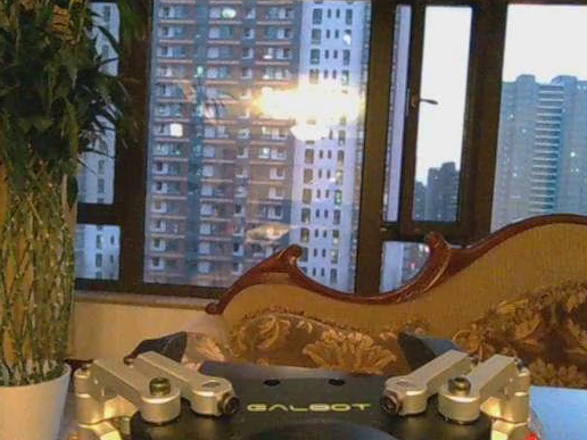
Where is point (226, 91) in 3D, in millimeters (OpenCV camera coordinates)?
(-340, -652, 2299)

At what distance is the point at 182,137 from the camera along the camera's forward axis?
2296mm

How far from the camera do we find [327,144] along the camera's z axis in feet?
7.643

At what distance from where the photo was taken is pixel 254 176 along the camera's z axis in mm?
2320

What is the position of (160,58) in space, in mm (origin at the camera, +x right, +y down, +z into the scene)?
(-672, -817, 2276)

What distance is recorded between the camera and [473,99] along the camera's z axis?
2.312 meters

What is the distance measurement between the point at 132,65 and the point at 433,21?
1.509 metres

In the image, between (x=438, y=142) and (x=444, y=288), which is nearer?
(x=444, y=288)

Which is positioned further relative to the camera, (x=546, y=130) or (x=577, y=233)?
(x=546, y=130)

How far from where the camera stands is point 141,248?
229.2 centimetres

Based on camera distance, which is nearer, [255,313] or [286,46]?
[255,313]

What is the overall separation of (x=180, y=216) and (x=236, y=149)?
449 millimetres

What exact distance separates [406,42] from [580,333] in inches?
61.16

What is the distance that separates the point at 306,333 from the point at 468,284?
63.7 cm

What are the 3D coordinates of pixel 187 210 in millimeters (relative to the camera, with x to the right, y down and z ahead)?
(-550, -47, 2308)

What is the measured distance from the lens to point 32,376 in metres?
1.507

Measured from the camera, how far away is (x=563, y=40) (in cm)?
234.0

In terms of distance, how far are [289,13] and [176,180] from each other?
1014mm

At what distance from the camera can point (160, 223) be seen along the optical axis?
230.2 centimetres

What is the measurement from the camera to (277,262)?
165.3 centimetres

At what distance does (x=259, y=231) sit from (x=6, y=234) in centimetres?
118.3
